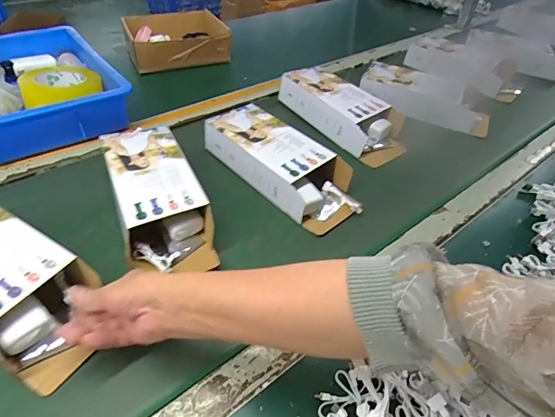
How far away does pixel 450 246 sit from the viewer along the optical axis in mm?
492

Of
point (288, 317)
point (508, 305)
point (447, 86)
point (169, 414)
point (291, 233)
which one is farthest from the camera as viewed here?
point (447, 86)

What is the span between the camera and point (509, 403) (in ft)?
0.727

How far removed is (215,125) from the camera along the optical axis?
0.581 meters

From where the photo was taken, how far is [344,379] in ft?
1.159

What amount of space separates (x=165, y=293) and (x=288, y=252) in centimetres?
19.2

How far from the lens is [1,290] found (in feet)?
1.171

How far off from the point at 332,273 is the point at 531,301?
0.126 m

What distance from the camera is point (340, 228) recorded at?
51.2cm

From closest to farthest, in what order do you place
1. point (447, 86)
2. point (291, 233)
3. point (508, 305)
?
point (508, 305)
point (291, 233)
point (447, 86)

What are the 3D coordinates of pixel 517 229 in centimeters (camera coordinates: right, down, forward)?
(34.0, 2.9, 53.3)

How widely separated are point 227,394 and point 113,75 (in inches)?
21.27

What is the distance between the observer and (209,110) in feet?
2.321

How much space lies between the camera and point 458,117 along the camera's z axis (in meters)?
0.731

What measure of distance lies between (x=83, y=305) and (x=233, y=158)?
297 millimetres

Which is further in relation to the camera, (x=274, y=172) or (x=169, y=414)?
(x=274, y=172)

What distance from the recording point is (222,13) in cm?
249.0

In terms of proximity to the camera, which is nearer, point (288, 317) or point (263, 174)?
point (288, 317)

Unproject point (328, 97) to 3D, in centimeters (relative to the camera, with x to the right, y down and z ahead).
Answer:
(8.8, -19.4, 66.0)

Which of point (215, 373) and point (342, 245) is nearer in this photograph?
point (215, 373)

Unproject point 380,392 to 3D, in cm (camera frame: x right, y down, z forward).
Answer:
(9.4, 16.7, 34.2)

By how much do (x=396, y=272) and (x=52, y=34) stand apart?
0.831 m

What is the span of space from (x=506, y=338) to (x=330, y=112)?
1.624 feet
